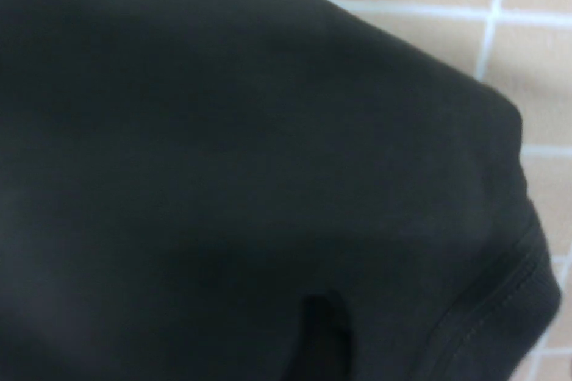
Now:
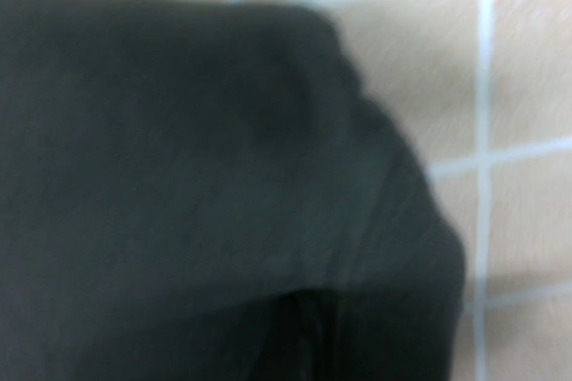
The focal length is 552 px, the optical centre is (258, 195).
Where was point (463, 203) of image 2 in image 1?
out of view
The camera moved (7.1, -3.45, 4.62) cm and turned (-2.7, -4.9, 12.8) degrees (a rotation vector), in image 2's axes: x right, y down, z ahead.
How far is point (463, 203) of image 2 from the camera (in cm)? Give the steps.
Same point in image 1: out of view, so can't triangulate
Estimated depth ≈ 12.5 cm
